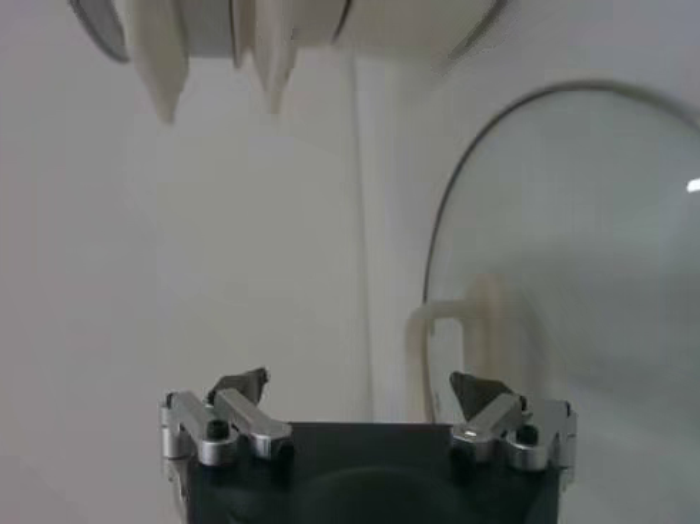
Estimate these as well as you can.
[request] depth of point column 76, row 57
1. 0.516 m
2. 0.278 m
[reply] 1. 0.516 m
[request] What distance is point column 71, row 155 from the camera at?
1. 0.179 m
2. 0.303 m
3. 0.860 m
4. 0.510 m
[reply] 4. 0.510 m
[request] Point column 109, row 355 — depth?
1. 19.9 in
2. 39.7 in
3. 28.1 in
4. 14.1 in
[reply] 1. 19.9 in
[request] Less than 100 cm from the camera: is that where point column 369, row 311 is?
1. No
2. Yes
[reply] 2. Yes
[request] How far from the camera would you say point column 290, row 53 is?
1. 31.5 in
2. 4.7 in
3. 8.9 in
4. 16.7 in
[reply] 3. 8.9 in
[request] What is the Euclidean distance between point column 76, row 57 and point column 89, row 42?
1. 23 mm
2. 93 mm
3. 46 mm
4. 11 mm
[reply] 1. 23 mm
